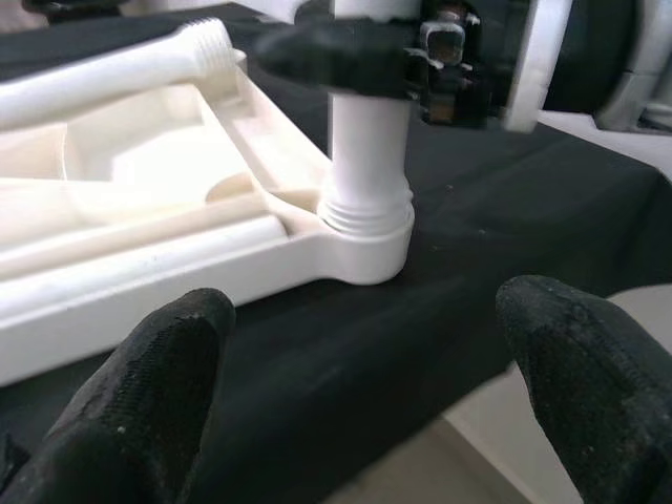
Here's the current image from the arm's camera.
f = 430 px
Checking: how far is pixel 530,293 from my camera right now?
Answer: approximately 0.079 m
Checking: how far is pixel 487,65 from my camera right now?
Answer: approximately 0.116 m
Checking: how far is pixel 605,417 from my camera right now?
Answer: approximately 0.063 m
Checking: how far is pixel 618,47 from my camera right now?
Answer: approximately 0.116 m
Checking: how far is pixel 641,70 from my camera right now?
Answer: approximately 0.117 m
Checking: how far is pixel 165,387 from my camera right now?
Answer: approximately 0.064 m
